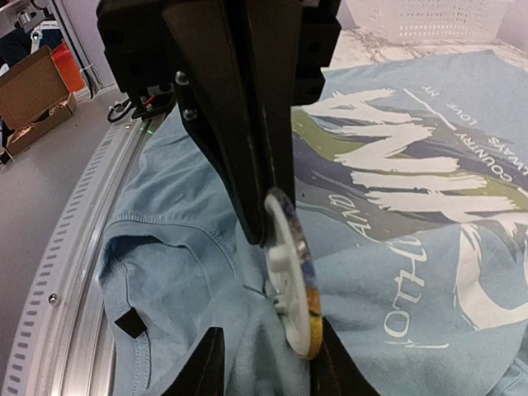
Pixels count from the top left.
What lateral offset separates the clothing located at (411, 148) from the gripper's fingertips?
right: 13.4 centimetres
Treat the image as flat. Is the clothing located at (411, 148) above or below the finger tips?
above
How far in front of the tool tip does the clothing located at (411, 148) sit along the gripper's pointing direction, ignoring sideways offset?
15.6 centimetres
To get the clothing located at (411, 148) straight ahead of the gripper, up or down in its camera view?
up
